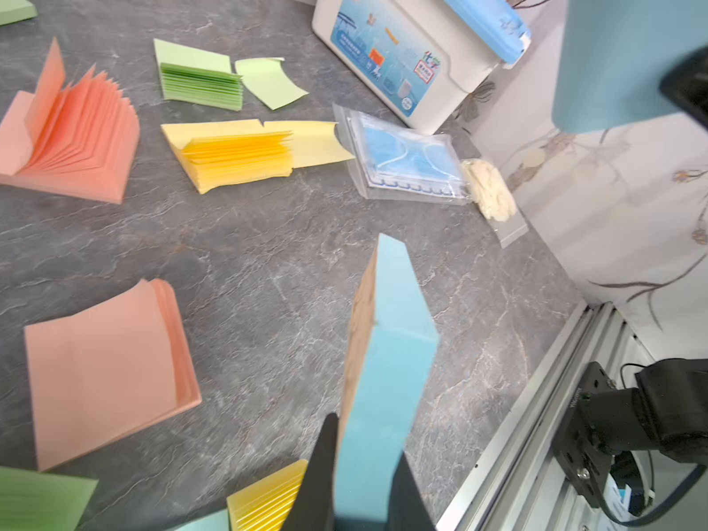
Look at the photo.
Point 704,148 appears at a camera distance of 46.5 centimetres.
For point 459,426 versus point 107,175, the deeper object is point 459,426.
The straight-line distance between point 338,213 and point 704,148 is 60.4 centimetres.
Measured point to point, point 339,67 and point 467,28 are 20.7 centimetres apart.
